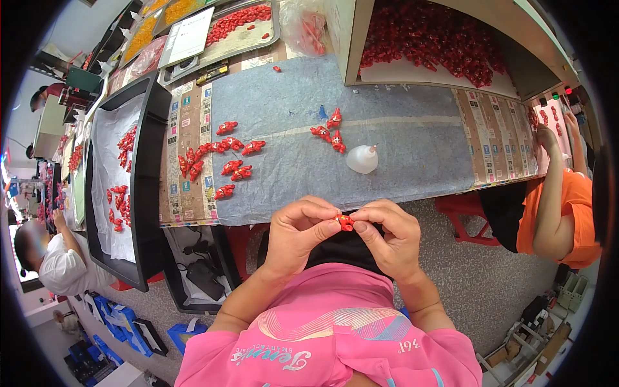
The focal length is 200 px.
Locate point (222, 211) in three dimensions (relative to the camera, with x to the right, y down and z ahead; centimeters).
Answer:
(-15.0, 2.7, 33.6)

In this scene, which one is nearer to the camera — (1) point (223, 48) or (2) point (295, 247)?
(2) point (295, 247)

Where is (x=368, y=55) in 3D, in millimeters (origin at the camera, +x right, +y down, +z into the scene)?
(117, -260, 286)

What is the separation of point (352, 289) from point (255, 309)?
0.18 meters

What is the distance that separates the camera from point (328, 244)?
414mm

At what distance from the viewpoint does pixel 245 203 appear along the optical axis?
1.083 ft

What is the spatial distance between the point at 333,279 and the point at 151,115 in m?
0.49

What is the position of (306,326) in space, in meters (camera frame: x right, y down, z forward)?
(0.001, 0.168, 0.215)

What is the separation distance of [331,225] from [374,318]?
0.15m

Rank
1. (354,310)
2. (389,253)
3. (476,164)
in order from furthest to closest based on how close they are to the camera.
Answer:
(476,164) > (354,310) > (389,253)

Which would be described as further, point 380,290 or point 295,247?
point 380,290

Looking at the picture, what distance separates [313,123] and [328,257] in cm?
27.9

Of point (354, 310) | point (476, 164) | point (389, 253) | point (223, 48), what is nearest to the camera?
point (389, 253)

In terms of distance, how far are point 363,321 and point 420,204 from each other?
0.95 metres

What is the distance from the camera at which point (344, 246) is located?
0.41m

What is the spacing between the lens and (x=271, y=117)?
327 millimetres

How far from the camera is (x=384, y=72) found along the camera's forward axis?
11.62 inches

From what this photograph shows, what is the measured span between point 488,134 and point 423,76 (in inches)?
7.83

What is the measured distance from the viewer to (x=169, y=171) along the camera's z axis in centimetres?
34.7

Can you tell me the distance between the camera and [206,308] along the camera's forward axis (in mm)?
598

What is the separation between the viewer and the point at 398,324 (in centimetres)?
21.5

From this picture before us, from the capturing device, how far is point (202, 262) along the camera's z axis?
558 millimetres

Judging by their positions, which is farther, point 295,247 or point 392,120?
point 392,120
